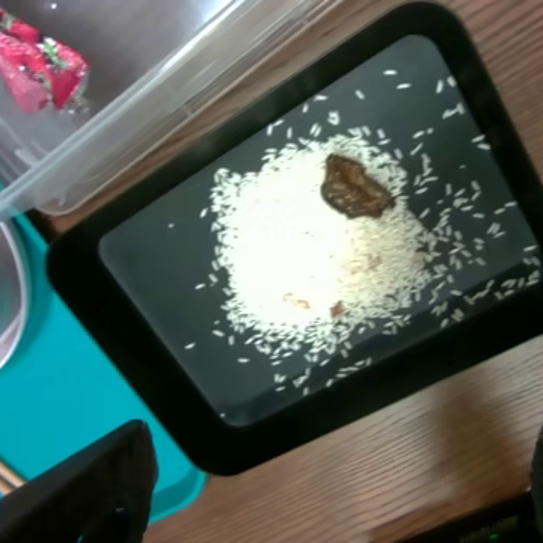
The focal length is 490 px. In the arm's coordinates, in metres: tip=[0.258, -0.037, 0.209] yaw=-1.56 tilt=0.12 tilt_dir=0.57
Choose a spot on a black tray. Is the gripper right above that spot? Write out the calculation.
Black tray: pixel (125, 263)
Where the gripper would land: (365, 220)
Error right in the image ~ -0.158 m
Error up in the image ~ -0.037 m
Image right, in the arm's axes = (cos(yaw), sin(yaw)) = (cos(-1.56), sin(-1.56)) = (0.011, -1.000)
Image up, in the arm's axes = (-sin(yaw), cos(yaw)) = (1.000, 0.011)
Move = error right * image right + error up * image up = -0.158 * (0.011, -1.000) + (-0.037) * (1.000, 0.011) = (-0.039, 0.158) m
New position = tip + move = (0.258, -0.037) + (-0.039, 0.158) = (0.219, 0.121) m
Length of the move = sqrt((-0.039)**2 + 0.158**2) = 0.163 m
Lined up (within 0.02 m)? 0.163 >= 0.02, so no
